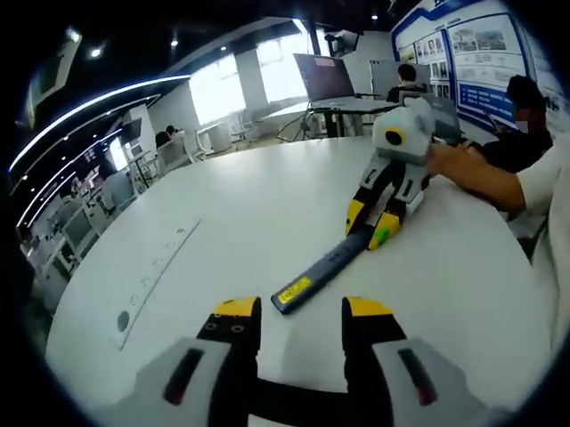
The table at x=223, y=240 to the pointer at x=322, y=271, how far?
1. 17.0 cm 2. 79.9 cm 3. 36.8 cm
1. 17.0 cm
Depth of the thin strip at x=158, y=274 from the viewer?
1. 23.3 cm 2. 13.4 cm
1. 23.3 cm
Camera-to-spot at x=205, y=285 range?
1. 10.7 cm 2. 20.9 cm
2. 20.9 cm
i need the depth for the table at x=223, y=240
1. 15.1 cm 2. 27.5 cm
2. 27.5 cm
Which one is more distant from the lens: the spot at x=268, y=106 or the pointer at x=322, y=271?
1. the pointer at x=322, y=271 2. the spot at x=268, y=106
2. the spot at x=268, y=106
